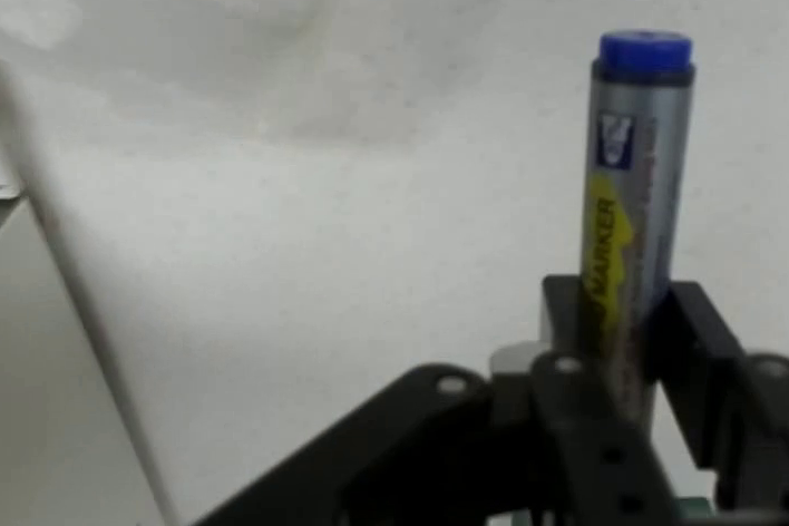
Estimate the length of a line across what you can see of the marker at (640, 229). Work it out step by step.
Actual size ≈ 1.7 cm
Edge pixels: (583, 223), (673, 233)
Size in the image = √((673 − 583)² + (233 − 223)²) = 91 px
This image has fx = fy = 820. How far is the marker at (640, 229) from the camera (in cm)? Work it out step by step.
Distance from the camera = focal length × actual size / size in the image = 820 × 1.7 / 91 = 15.3 cm
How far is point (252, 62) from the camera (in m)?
0.32
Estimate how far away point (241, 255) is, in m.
0.37
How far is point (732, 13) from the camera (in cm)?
31.1
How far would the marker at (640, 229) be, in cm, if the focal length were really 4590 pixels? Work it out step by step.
Distance from the camera = focal length × actual size / size in the image = 4590 × 1.7 / 91 = 85.7 cm
